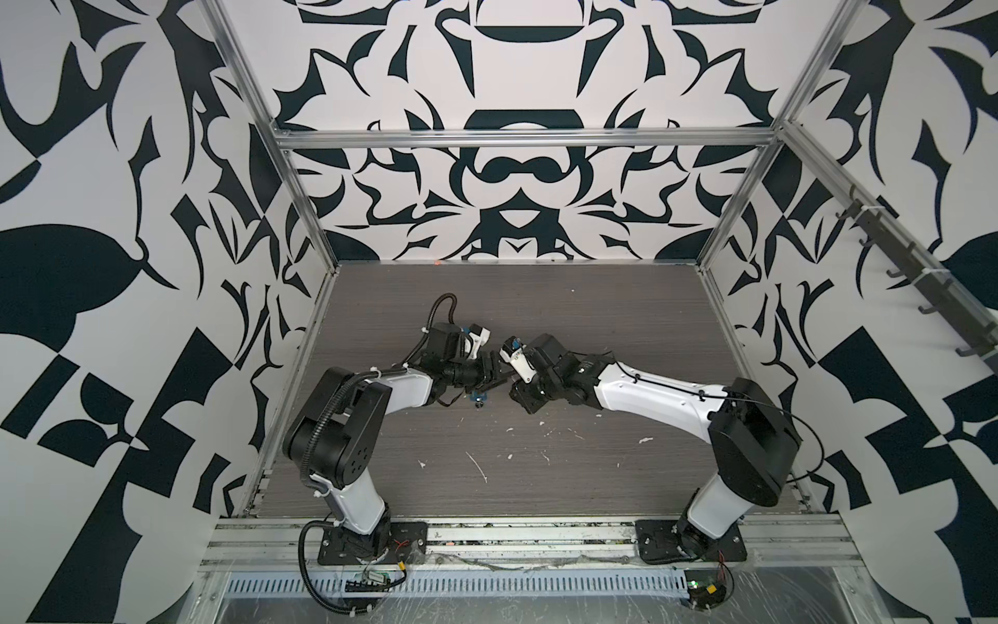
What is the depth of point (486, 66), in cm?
84.7
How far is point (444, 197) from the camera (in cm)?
110.7
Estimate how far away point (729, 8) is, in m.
0.765
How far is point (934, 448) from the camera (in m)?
0.614
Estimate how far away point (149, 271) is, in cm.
62.5
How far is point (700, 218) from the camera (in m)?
1.159
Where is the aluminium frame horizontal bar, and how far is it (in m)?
(753, 137), 0.965 m
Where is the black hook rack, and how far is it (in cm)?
(946, 298), 56.4 cm
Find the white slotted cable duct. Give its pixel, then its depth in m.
(265, 585), 0.714 m
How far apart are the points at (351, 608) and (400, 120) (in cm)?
99.9
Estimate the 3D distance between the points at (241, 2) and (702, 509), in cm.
122.4
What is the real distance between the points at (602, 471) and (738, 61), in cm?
92.5
